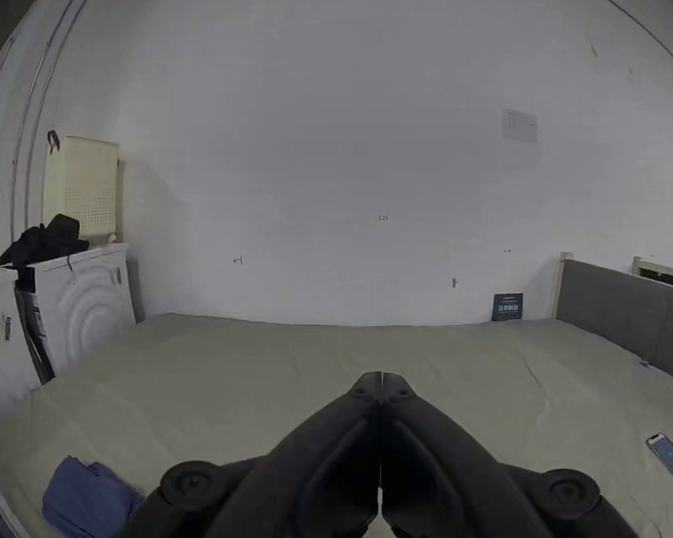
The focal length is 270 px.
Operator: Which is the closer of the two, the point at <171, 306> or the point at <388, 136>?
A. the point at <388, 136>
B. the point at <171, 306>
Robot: A
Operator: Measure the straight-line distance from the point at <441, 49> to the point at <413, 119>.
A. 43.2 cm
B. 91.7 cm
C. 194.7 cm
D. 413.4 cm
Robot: A
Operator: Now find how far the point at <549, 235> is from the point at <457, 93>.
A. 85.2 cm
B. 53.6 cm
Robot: A
